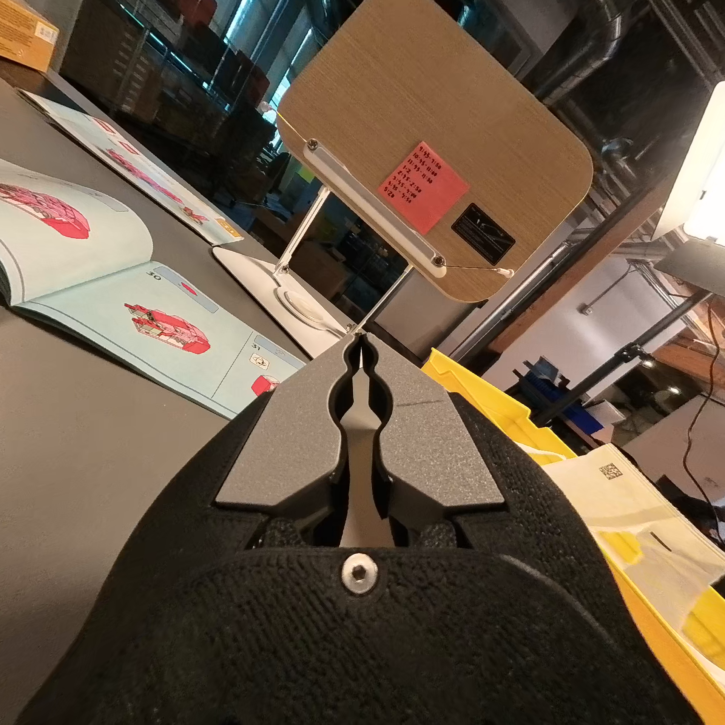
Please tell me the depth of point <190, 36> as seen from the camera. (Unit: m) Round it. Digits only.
2.87
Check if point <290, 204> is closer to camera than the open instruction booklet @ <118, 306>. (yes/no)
No
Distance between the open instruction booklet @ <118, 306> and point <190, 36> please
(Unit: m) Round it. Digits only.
4.31
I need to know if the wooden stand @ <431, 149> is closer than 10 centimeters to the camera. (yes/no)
No
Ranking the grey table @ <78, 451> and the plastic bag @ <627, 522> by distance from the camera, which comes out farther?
plastic bag
